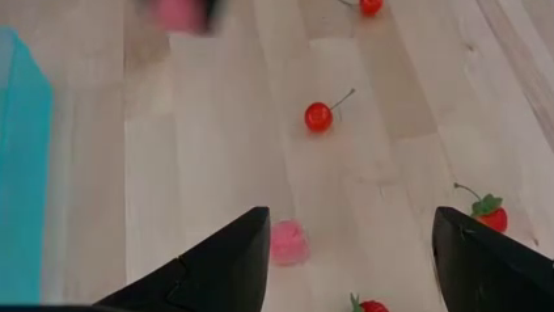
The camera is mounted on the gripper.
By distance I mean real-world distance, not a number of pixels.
A straight line from the point at (299, 220) to the point at (413, 74) would be 184 mm long.
The point at (118, 138) lies at a distance from the point at (53, 140) of about 60 mm.
From the lens, the point at (413, 74) is about 405 mm away.
